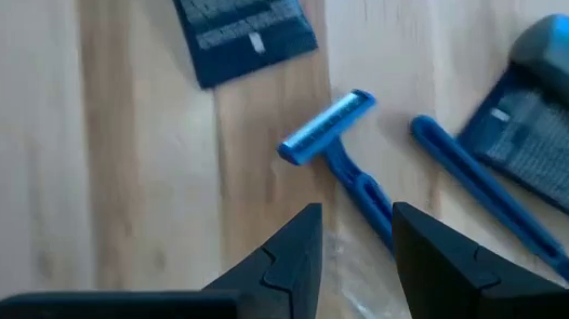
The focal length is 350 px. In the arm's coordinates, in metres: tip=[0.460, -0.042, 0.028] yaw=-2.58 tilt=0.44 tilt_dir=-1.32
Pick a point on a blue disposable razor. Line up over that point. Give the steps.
Blue disposable razor: pixel (314, 140)
Spot straight below the gripper: (345, 205)
Error right in the image ≈ -0.013 m
Error up in the image ≈ 0.024 m
Image right, in the arm's axes = (cos(yaw), sin(yaw)) = (cos(-2.58), sin(-2.58)) = (-0.846, -0.533)
Image up, in the arm's axes = (-sin(yaw), cos(yaw)) = (0.533, -0.846)
Move = error right × image right + error up × image up = -0.013 × (-0.846, -0.533) + 0.024 × (0.533, -0.846) = (0.024, -0.013) m
Target = tip + move = (0.460, -0.042) + (0.024, -0.013) = (0.484, -0.055) m
Distance to move = √(0.024² + (-0.013)²) = 0.027 m
Lined up before the move (within 0.02 m)? 0.027 ≥ 0.02, so no
